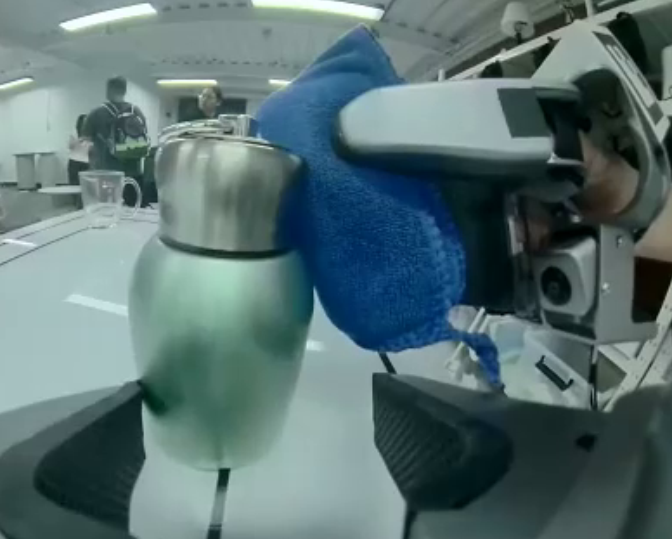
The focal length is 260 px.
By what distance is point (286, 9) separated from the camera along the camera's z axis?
6.799 ft

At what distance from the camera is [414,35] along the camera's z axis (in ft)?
8.100

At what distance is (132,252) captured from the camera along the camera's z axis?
26.9 centimetres

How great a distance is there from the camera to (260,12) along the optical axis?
2.046 meters

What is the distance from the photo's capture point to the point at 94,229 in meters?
0.308

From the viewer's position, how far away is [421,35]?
2.482 m

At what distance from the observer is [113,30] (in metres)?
1.594
